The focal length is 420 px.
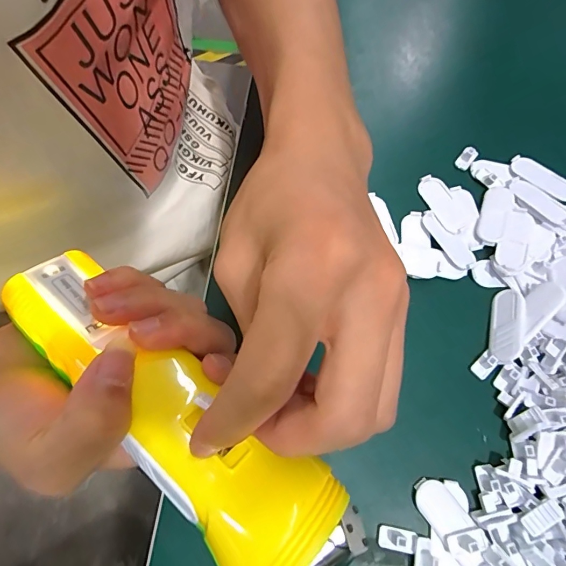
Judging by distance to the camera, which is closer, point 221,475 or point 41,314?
point 221,475

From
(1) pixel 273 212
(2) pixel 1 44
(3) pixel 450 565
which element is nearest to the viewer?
(1) pixel 273 212

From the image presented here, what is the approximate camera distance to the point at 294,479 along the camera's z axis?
0.489ft

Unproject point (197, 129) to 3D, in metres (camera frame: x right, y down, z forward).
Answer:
(-0.076, -0.135, 0.370)

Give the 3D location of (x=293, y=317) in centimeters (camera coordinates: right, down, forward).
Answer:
(0.3, 1.0, 11.9)

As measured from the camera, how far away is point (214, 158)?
364 mm

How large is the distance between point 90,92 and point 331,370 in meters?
0.179

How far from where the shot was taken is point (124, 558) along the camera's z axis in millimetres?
835

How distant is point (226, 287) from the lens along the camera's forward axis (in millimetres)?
161

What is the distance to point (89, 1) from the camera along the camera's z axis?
18.1 centimetres

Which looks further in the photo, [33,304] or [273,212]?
[33,304]

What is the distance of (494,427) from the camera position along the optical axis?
0.809 ft

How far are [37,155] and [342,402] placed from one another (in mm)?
187

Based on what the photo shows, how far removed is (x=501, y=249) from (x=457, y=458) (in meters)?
0.137

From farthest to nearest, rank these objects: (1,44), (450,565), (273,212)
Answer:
1. (450,565)
2. (1,44)
3. (273,212)

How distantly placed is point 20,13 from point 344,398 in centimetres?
18.8

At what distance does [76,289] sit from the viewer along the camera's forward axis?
0.182 meters

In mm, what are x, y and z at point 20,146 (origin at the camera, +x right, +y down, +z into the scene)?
(-122, -64, 195)

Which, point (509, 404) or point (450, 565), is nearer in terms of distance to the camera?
point (450, 565)

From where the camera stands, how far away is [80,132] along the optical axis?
0.215 metres

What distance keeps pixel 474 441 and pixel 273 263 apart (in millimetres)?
191

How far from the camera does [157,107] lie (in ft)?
0.870

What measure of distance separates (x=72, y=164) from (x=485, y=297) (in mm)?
263
